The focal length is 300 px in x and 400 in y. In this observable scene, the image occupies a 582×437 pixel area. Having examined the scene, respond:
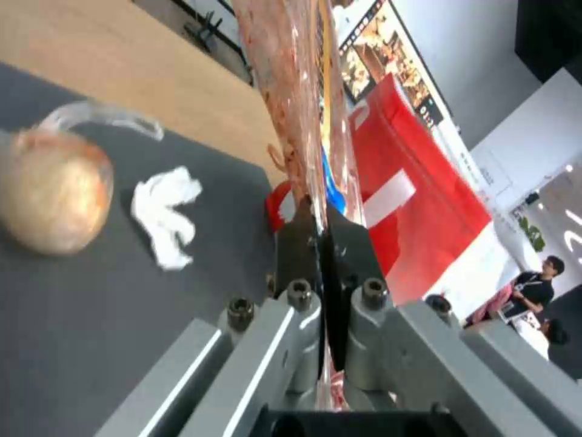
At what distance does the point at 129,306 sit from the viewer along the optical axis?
294mm

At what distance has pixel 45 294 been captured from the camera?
24.4cm

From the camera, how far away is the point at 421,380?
0.074 m

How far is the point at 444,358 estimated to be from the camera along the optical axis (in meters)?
0.067

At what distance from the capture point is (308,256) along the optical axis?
0.110m

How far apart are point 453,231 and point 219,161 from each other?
392 millimetres

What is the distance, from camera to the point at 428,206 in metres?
0.308

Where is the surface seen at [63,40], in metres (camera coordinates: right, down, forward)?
(-0.322, -0.189, 0.407)

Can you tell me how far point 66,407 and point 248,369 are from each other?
9.35 inches

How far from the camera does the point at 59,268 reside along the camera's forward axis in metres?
0.262

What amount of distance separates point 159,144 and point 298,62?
1.258ft

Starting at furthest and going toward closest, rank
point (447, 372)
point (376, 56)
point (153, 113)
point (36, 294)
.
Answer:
point (376, 56) > point (153, 113) > point (36, 294) > point (447, 372)

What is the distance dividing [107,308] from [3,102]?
202 millimetres

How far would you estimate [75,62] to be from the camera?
0.405 metres

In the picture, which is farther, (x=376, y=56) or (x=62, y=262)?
(x=376, y=56)

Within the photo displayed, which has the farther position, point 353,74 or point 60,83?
point 353,74

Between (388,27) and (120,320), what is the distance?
5.089 feet

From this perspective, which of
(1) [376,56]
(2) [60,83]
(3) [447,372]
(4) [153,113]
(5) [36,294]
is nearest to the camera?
(3) [447,372]

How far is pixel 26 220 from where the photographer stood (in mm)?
227

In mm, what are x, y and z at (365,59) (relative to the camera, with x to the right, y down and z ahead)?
(379, -611, 1485)

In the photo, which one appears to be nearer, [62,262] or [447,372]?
[447,372]

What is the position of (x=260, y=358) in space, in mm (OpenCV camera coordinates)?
(-8, 26, 72)

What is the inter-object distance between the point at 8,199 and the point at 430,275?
15.46 inches
